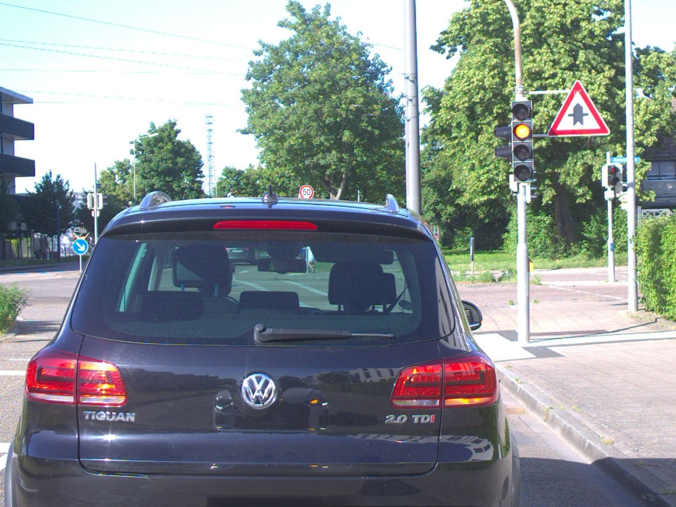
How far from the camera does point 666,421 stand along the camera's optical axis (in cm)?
1106

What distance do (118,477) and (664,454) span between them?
18.5 feet

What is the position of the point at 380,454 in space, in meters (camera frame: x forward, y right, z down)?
(4.69, 0.14, 0.65)

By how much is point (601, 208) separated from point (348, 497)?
163ft

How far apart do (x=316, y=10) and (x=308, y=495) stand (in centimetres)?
6423

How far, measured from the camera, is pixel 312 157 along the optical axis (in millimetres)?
68289

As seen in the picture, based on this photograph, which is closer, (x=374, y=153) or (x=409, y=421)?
(x=409, y=421)

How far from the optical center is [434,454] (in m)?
4.69

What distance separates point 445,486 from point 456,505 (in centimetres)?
18

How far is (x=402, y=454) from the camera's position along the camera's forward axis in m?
4.70

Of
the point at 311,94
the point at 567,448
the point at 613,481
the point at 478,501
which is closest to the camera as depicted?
the point at 478,501

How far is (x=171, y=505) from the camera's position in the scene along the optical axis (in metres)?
4.60

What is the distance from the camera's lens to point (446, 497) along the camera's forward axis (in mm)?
4667

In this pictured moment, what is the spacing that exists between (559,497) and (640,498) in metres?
0.49

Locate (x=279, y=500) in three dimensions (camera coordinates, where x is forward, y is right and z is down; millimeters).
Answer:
(4798, -195, 813)

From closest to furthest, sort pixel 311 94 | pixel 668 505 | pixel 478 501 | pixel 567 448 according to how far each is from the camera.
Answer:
pixel 478 501, pixel 668 505, pixel 567 448, pixel 311 94

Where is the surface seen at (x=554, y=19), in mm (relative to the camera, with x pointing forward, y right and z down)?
(50086, 7488, -8065)

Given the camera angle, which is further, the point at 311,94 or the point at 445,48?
the point at 311,94

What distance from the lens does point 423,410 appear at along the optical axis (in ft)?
15.5

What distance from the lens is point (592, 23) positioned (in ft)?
166

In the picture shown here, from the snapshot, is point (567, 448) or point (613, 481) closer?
point (613, 481)

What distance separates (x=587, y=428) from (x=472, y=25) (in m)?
41.5

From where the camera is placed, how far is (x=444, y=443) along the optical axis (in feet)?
15.5
